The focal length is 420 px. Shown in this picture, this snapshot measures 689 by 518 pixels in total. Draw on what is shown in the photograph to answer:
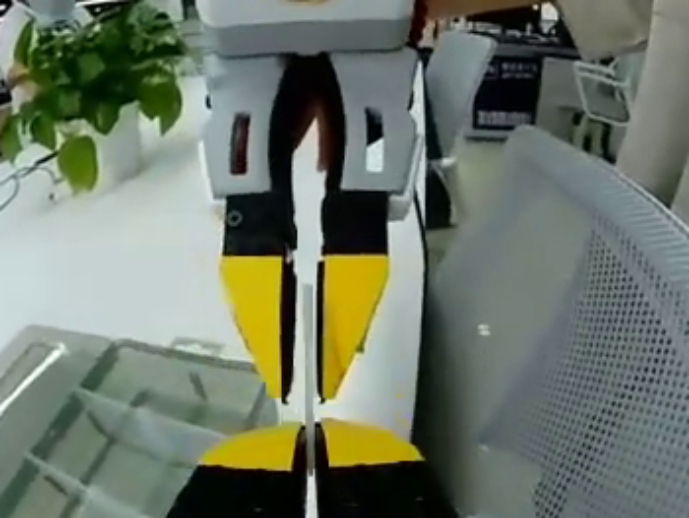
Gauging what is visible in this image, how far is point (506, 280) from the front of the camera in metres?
0.246

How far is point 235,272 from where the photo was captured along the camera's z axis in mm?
128

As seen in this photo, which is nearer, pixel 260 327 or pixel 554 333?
pixel 260 327

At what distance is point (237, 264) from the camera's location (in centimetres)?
12.8

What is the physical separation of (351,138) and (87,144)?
56.3 cm

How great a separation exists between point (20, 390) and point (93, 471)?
8.6 cm

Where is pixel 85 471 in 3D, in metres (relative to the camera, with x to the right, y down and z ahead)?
(-0.158, 0.137, 0.198)

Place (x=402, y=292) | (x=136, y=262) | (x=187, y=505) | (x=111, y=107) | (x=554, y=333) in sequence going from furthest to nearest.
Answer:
(x=111, y=107)
(x=136, y=262)
(x=402, y=292)
(x=554, y=333)
(x=187, y=505)

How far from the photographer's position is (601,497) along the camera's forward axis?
127 mm

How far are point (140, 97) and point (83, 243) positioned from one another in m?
0.262

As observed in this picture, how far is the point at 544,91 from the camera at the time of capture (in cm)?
235.7

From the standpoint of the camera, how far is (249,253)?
129 millimetres

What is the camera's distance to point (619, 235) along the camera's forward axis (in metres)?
0.168

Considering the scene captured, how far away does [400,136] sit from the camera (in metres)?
0.139

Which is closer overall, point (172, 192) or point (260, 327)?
point (260, 327)

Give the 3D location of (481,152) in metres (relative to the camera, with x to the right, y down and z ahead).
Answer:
(0.949, -0.716, 2.681)

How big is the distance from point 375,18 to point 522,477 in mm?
211
